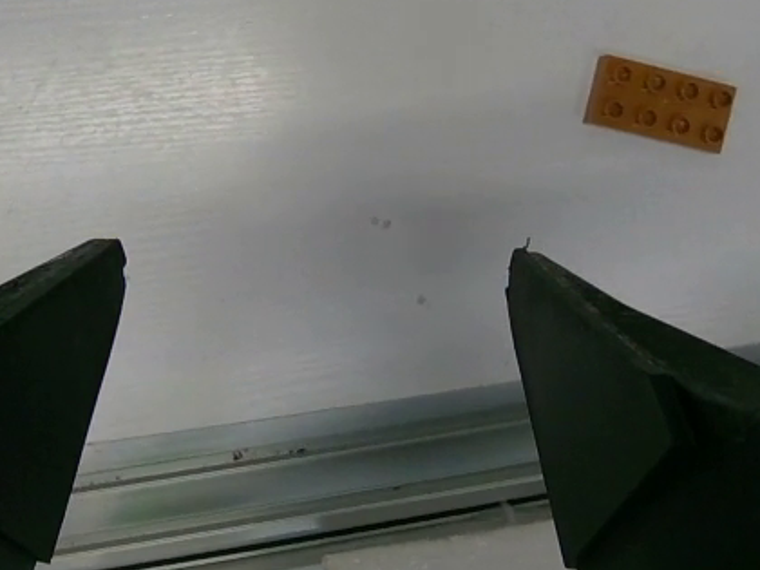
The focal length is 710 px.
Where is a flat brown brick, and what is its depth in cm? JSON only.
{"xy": [661, 104], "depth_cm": 31.9}
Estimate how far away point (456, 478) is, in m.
0.345
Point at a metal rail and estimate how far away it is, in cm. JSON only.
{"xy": [359, 438], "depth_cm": 33.4}
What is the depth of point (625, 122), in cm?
31.9
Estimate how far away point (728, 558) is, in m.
0.068
